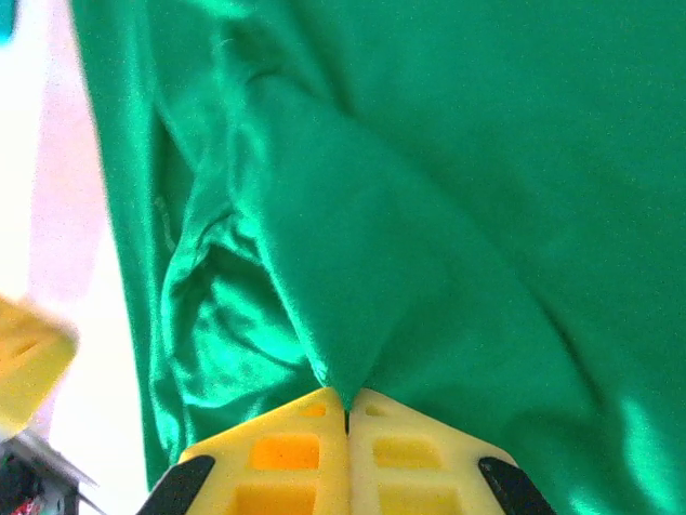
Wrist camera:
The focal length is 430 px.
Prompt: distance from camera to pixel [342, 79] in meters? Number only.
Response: 0.185

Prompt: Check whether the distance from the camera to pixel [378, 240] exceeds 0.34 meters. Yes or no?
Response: No

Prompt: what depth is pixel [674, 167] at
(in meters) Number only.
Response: 0.134

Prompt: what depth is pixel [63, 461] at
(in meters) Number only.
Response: 0.390

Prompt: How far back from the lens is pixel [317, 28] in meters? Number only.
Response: 0.191

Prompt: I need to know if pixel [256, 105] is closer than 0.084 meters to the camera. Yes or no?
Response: No

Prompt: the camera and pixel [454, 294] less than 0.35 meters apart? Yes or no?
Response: Yes

